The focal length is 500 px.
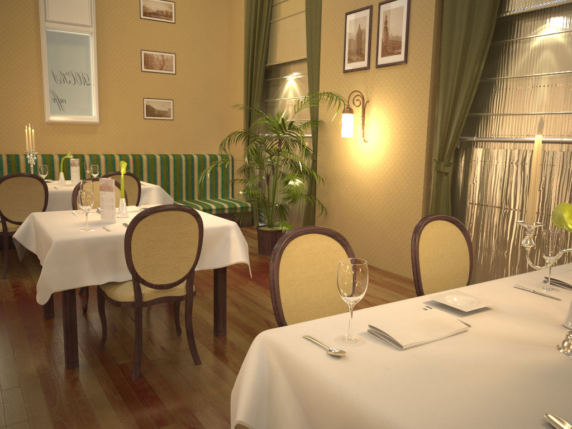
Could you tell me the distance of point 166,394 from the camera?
2.54 m

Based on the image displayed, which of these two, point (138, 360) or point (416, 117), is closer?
point (138, 360)

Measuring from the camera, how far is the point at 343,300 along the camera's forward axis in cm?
207

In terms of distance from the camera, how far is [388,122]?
4.85 meters

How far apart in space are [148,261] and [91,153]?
4630mm

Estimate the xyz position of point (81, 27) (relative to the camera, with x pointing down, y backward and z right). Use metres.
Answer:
(-2.40, -6.37, -2.63)

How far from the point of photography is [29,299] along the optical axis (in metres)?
3.91

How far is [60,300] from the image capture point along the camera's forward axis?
12.8 ft

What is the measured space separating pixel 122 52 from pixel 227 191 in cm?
245

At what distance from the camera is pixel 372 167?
509 centimetres

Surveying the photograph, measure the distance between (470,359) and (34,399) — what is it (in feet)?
7.07

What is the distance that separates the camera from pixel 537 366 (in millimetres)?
1248

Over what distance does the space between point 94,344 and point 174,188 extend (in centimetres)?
431

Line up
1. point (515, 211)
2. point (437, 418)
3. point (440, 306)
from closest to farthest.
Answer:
point (437, 418), point (440, 306), point (515, 211)

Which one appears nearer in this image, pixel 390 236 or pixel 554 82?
pixel 554 82

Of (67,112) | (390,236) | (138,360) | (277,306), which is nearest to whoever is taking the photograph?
(277,306)

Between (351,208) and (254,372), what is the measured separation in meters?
4.19

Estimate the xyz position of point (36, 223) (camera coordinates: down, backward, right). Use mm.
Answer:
(55, -3163, -1596)

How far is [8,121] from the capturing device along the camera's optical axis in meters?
6.13

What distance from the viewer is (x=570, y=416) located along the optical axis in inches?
40.3

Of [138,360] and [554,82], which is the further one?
[554,82]

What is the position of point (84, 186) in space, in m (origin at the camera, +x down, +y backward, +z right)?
(-0.19, -3.40, -1.38)

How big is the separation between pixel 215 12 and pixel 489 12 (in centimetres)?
461
